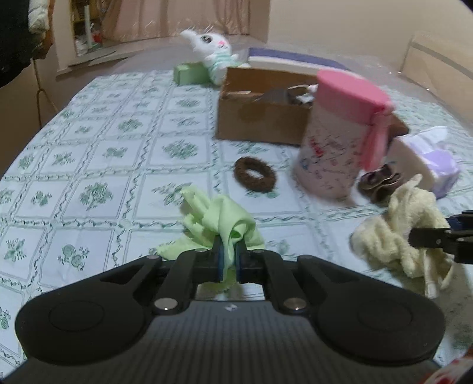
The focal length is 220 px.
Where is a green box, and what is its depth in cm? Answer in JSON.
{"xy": [189, 71], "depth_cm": 50.0}
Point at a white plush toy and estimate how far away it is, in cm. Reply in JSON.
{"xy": [212, 55], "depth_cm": 45.3}
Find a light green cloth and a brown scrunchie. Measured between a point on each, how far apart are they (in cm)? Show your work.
Light green cloth: at (219, 218), depth ≈ 15.5 cm
Brown scrunchie: at (254, 174), depth ≈ 27.1 cm
Offset across the image ≈ 5.3 cm
Depth offset = 27.1 - 15.5 = 11.6 cm
Straight-line distance = √(offset across the image² + depth offset²) = √(5.3² + 11.6²) = 12.8 cm
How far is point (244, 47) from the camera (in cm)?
94.7
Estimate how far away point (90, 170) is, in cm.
26.5
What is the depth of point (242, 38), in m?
1.41
